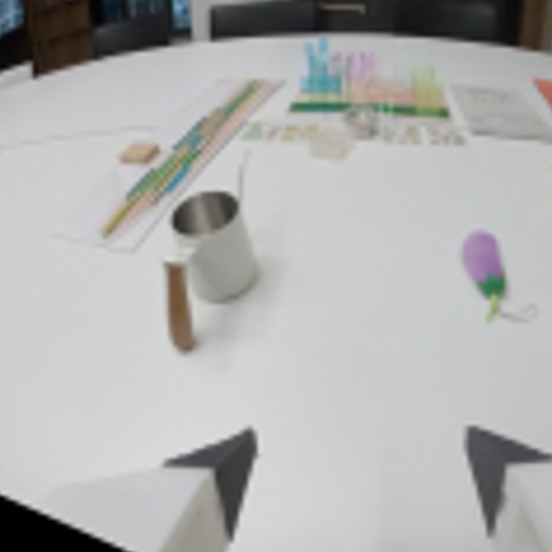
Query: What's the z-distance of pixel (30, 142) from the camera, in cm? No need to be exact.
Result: Maybe 85 cm.
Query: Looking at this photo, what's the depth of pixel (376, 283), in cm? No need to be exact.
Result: 41 cm from the camera.
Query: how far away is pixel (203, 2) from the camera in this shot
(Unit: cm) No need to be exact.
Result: The depth is 242 cm.
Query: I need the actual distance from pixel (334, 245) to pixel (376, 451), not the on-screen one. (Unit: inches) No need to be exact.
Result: 10 in or so.
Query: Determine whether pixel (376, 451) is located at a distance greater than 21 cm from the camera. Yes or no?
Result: Yes.
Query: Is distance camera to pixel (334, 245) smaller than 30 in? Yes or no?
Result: Yes.
